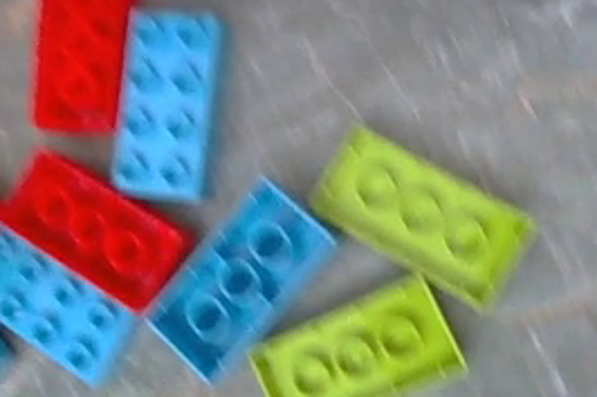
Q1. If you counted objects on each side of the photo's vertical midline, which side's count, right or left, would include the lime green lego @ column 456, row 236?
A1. right

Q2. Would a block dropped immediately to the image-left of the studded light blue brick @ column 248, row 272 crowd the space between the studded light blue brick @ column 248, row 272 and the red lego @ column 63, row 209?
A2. yes

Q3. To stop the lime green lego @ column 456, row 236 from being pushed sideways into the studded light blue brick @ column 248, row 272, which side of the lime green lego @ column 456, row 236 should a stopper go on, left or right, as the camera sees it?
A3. left

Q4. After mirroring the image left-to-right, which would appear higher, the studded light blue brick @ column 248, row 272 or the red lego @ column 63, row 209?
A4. the red lego

